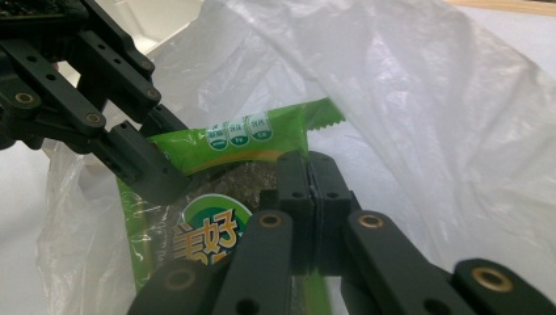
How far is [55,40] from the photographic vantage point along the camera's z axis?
137 mm

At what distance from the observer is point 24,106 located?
0.360ft

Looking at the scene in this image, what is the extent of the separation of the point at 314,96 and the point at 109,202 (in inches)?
8.09

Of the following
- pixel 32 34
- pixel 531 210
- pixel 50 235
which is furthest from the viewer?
pixel 50 235

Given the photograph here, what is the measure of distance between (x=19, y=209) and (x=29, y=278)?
0.095m

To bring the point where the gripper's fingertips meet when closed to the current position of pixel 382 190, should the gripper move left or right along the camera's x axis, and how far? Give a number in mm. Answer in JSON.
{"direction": "right", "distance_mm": 62}

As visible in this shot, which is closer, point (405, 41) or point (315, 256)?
point (315, 256)

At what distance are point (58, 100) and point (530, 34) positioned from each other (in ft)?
1.097

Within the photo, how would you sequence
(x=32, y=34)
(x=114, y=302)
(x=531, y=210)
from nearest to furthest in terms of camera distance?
(x=32, y=34) < (x=531, y=210) < (x=114, y=302)

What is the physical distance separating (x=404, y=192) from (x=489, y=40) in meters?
0.172

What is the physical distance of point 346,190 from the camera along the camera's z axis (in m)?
0.080

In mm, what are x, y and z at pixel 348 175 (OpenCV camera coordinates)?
(51, 13, 206)

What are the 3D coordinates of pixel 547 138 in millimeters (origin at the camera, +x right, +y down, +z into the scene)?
(172, -12, 181)

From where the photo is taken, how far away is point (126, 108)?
0.155m

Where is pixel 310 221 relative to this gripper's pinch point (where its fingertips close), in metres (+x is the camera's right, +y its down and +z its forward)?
(0.000, 0.011, -0.036)

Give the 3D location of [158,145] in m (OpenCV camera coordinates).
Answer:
(-0.057, -0.006, 0.136)

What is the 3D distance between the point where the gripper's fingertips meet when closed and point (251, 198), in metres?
0.022

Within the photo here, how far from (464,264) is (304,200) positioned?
0.121ft

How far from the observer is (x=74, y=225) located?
245 millimetres

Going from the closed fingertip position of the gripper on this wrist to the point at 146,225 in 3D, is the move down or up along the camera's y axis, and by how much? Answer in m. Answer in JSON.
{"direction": "down", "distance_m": 0.024}

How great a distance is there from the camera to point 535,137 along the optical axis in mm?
183

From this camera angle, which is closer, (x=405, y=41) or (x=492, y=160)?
(x=492, y=160)

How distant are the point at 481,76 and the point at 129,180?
25.9 cm

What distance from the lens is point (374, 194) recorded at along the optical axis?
191 mm

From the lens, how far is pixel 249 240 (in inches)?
2.44

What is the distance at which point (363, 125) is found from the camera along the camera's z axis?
0.749 ft

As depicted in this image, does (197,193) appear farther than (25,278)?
No
